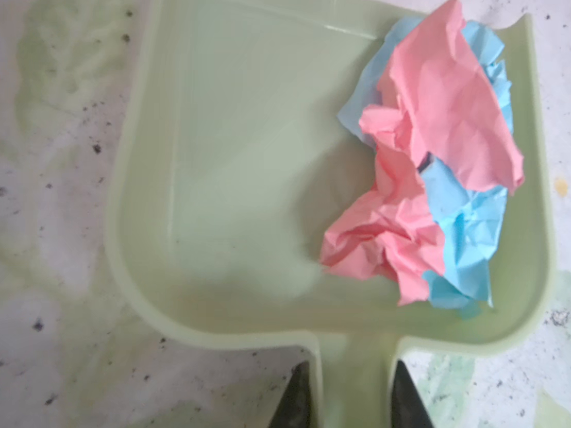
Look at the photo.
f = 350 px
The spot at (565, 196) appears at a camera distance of 13.2 cm.
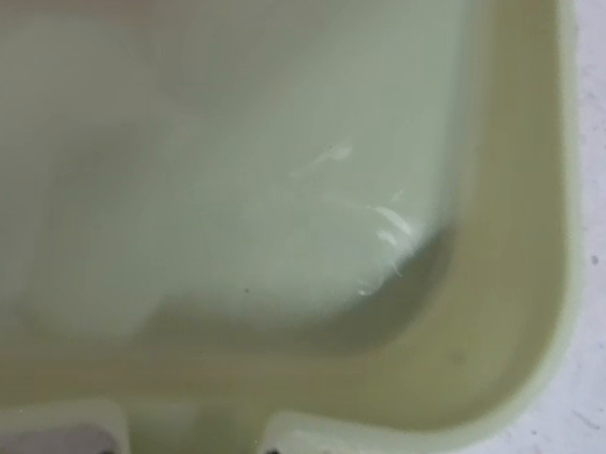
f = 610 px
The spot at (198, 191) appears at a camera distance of 10.8 cm.
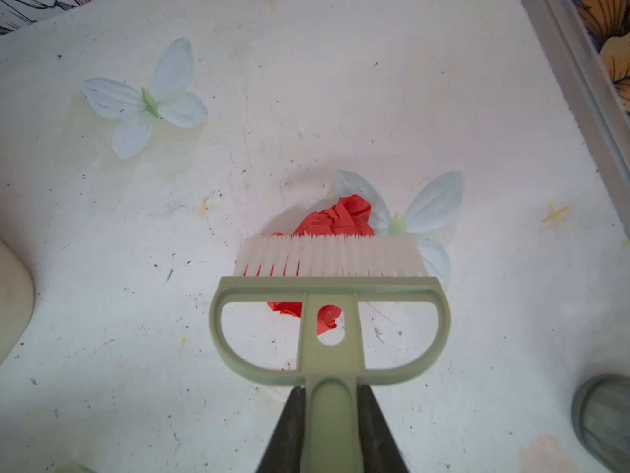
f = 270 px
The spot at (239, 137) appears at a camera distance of 23.5 cm.
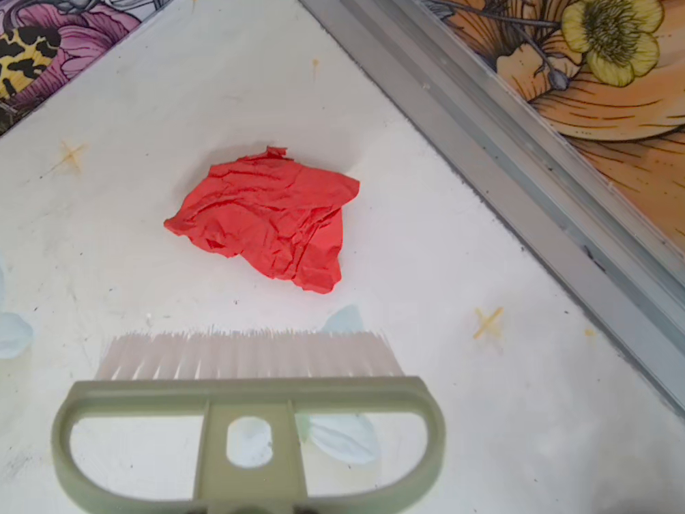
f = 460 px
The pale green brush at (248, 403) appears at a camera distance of 9.6 cm.
